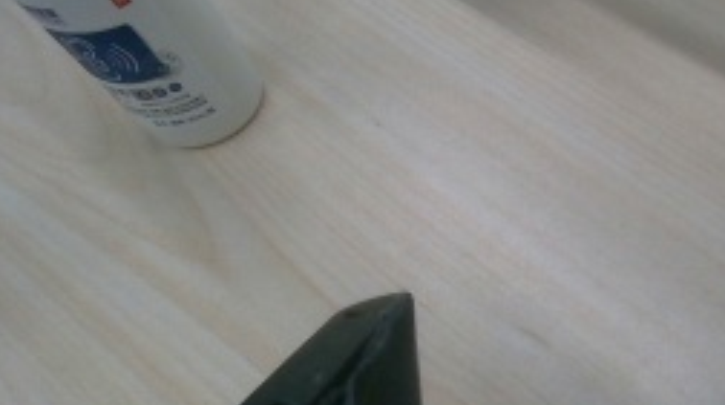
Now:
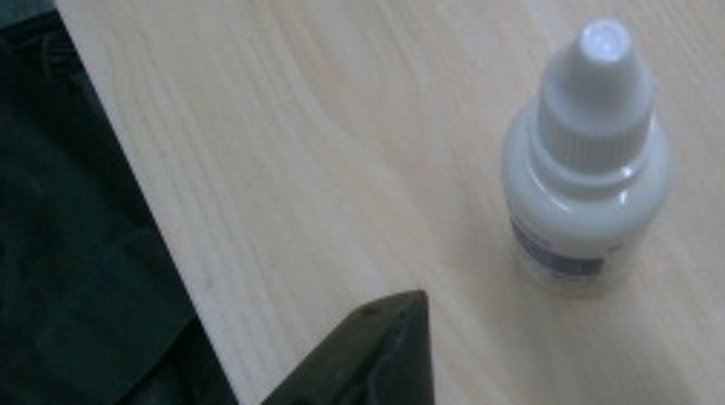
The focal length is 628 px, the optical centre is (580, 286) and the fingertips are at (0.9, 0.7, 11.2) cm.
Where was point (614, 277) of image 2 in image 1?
[239, 112]
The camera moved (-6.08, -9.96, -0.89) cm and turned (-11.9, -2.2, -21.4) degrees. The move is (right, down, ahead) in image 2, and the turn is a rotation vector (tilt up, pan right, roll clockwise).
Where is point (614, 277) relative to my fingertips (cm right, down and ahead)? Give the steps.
Same point in image 1: (239, 112)
Lens distortion: small
Without the rotation = (239, 112) rotated by (11.9, 2.2, 21.4) degrees = (354, -155)
Shift in y = -155 - 277 = -432 px
Pixels from centre = -155 - 286 = -441 px
Depth = (focal length · move down - pixels from centre · move ahead) / shift = (628 · (-9.96) - (-441) · (-0.89)) / (-432) = (-6254.88 - 392.49) / (-432) = -6647.37 / (-432) = 15.4 cm
Right of the camera = (x - centre x) · depth / focal length = (614 - 580) · 15.4 / 628 = 0.8 cm
Down from the camera = (y - centre y) · depth / focal length = (277 - 286) · 15.4 / 628 = -0.2 cm
From the fingertips = (right, down, depth) - fingertips = (0.8, -0.2, 15.4) - (0.9, 0.7, 11.2) = (-0.1, -0.9, 4.2) cm
If I closed now, would that point be between the fingertips? no
